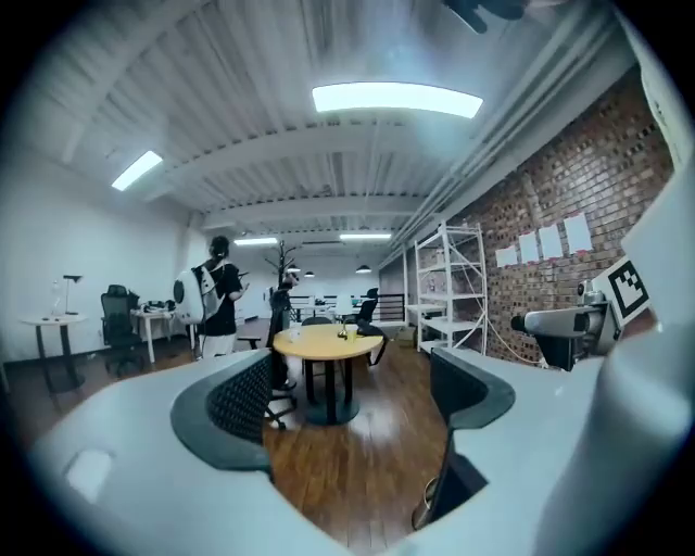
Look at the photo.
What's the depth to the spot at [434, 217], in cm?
Roughly 320.3 cm from the viewpoint.

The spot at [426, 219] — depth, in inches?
It's 134.8 in away.

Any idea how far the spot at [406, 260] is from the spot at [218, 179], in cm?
approx 506.5 cm

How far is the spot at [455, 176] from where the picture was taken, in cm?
Roughly 172.6 cm from the viewpoint.

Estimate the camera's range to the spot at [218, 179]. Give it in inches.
Depth: 83.9 in.

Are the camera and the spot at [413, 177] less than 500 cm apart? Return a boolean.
True

